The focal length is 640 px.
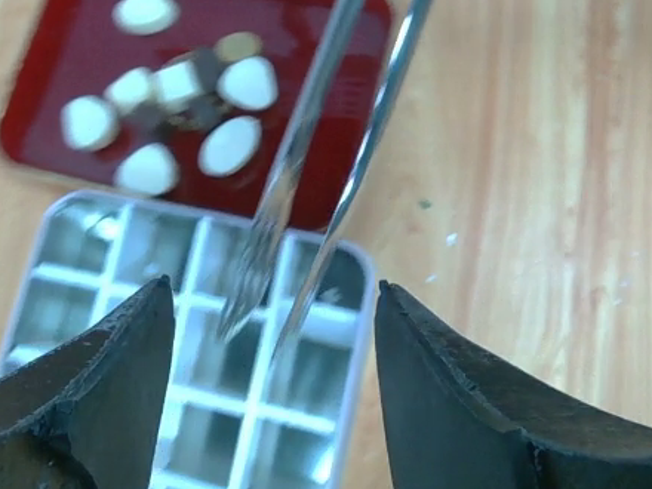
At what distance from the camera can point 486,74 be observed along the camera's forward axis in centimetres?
39.1

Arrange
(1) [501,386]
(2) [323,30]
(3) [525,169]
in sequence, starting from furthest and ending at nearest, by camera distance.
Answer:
1. (2) [323,30]
2. (3) [525,169]
3. (1) [501,386]

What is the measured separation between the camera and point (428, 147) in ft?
1.26

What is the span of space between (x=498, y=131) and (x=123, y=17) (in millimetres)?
252

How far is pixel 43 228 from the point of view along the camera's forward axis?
0.34 m

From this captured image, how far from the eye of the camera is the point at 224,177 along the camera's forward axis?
1.279 ft

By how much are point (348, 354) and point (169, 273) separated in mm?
111

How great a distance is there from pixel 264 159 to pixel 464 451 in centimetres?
31.3

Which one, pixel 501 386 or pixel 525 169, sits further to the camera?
pixel 525 169

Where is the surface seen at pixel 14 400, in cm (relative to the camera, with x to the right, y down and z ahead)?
(-3.9, 1.9, 7.7)

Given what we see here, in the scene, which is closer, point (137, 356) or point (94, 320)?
point (137, 356)

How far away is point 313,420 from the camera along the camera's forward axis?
31.1 cm

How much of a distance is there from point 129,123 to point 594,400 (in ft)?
1.04

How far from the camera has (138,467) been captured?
108 mm

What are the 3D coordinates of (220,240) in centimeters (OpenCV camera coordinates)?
(-5.8, -0.2, 34.3)

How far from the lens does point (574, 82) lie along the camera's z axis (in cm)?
38.4

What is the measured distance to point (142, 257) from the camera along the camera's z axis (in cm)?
35.6

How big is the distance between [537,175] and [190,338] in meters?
0.22

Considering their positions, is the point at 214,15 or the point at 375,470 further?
the point at 214,15

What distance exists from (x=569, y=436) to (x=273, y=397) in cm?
26.2

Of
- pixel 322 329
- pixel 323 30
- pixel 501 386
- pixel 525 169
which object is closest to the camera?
pixel 501 386

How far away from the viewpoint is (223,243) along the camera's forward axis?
34.5 centimetres

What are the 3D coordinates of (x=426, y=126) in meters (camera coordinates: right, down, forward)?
(0.059, -0.071, 0.388)
